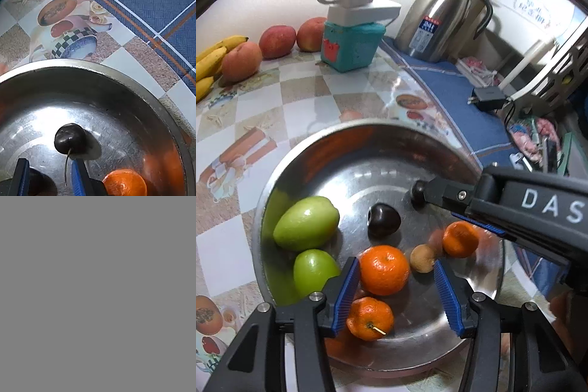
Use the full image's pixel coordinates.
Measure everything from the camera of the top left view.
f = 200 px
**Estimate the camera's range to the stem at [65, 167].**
Estimated at 16.5 cm.

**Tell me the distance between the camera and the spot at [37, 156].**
Estimated at 17.3 cm.

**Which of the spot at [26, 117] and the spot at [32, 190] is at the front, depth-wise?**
I'd say the spot at [32, 190].

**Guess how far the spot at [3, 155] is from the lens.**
Estimated at 17.8 cm.

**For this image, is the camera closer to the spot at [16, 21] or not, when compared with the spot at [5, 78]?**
No

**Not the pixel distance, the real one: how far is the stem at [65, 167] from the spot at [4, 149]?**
Just about 6.9 cm.

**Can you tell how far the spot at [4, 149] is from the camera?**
I'd say 18.0 cm.

